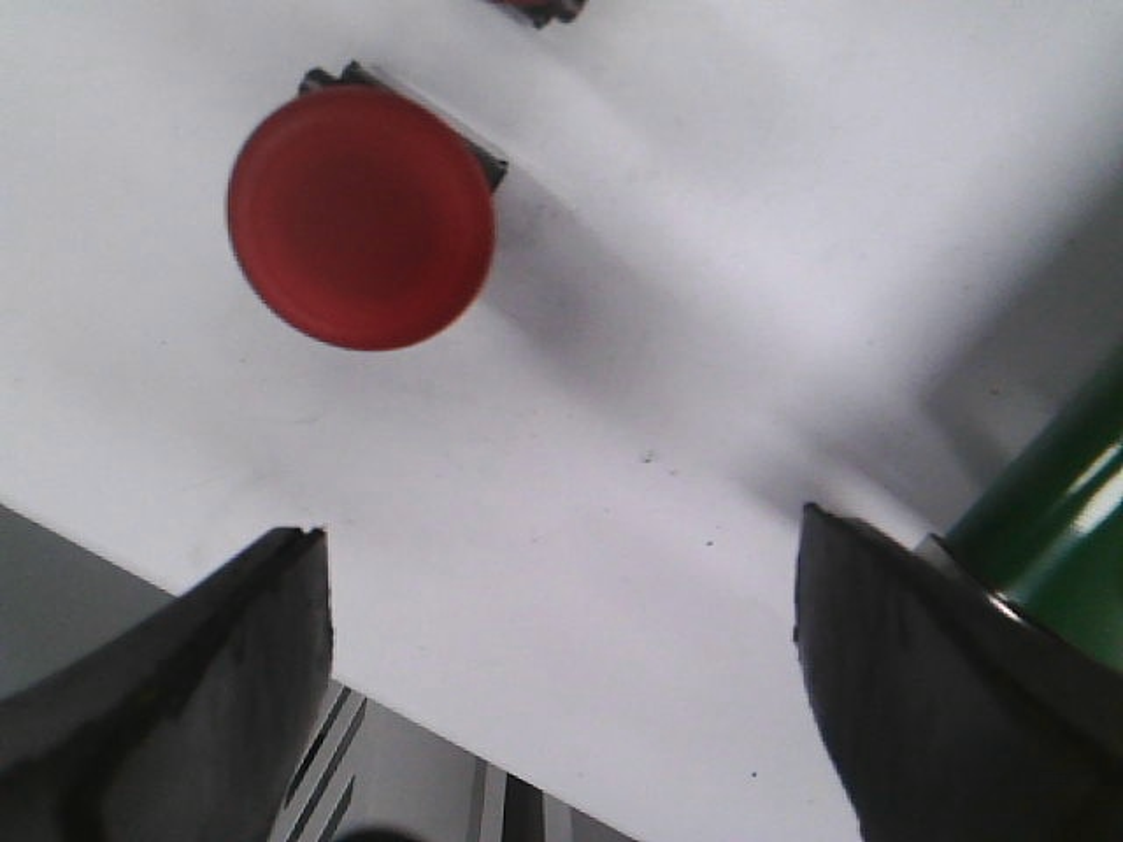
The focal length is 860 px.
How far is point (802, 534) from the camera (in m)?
0.124
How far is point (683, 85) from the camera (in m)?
0.194
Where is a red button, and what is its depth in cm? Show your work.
Pixel: (360, 214)
Edge pixels: (228, 217), (493, 217)
Apparent size = 493 − 228 = 265 px
Real size ≈ 3.8 cm
Depth = focal length × real size ÷ apparent size = 860 × 3.8 ÷ 265 = 12.3 cm
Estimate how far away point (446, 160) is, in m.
0.123
